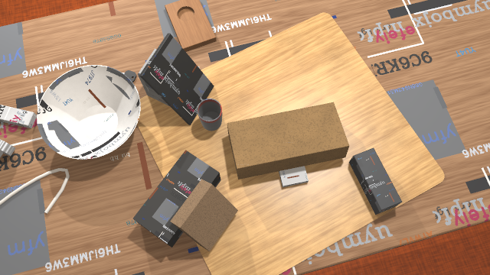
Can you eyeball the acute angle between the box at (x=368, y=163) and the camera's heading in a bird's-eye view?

Roughly 21°

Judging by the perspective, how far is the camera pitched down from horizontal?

Roughly 70°

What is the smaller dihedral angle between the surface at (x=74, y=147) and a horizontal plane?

Roughly 44°

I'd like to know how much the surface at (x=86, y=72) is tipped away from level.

Roughly 54°

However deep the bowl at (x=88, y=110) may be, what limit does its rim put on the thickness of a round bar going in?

Roughly 15 cm

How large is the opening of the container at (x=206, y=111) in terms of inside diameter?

Roughly 4 cm

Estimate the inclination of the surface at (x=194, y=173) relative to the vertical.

Roughly 90°

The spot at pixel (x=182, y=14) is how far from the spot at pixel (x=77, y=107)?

Roughly 24 cm

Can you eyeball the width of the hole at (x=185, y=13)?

Roughly 3 cm

